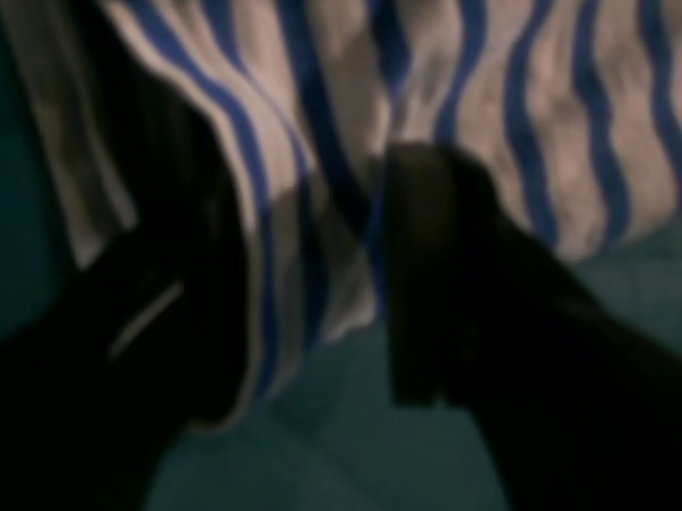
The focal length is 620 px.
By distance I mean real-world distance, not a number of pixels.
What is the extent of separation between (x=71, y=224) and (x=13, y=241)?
0.012 meters

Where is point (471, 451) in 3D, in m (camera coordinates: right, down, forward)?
(0.032, 0.049, 0.154)

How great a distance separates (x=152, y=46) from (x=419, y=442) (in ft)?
0.348

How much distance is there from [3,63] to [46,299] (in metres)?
0.043

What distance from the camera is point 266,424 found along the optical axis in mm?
135

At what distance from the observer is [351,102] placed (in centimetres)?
11.2

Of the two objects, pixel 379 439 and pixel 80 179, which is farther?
pixel 379 439

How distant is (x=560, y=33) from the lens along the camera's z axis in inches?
5.05

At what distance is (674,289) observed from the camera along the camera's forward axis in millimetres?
165

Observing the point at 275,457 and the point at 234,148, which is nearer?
the point at 234,148

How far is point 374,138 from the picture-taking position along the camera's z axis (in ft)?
0.370

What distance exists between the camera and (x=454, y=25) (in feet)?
0.382

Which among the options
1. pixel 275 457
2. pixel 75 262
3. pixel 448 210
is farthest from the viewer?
pixel 275 457

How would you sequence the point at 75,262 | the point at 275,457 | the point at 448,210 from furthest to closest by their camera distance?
the point at 275,457 → the point at 75,262 → the point at 448,210

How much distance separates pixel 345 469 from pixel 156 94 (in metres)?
0.093

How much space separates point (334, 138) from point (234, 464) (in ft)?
0.242

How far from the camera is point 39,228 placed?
112 mm

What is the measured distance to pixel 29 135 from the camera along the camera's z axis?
108mm

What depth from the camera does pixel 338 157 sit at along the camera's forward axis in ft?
0.367

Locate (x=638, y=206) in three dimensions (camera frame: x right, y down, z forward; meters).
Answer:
(0.068, -0.011, 0.140)

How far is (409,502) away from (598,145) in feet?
0.312

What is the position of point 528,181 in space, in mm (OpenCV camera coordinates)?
(40, -16, 130)

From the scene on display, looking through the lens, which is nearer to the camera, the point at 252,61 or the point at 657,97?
the point at 252,61
